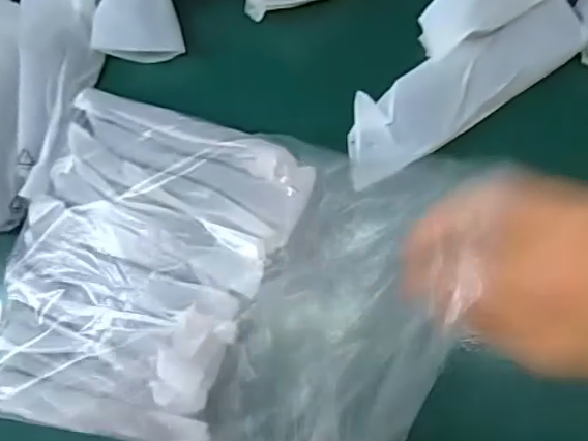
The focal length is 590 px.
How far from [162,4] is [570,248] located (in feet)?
0.934

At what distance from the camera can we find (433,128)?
14.41 inches

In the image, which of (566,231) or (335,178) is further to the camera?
(335,178)

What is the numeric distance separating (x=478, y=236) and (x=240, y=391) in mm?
193

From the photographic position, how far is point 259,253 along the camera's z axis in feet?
1.138

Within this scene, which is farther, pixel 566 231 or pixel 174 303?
pixel 174 303

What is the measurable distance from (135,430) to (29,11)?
27.0cm

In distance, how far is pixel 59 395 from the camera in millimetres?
360

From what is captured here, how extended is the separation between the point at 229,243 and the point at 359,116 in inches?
4.57

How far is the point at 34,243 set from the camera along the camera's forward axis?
0.379m

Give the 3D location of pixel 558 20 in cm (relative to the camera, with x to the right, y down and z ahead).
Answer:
(15.4, -11.2, 36.1)

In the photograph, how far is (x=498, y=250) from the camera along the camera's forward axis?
252 mm

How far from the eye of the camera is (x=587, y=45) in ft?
1.170

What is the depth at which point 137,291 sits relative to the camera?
0.358 metres

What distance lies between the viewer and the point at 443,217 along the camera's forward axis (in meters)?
0.265

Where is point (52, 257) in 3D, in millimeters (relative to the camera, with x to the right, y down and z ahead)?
(-151, 26, 370)

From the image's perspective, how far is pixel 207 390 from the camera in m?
0.364

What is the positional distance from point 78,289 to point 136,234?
52 mm

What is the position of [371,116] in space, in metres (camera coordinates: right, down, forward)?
(0.049, -0.061, 0.380)

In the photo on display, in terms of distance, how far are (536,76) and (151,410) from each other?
0.310 meters
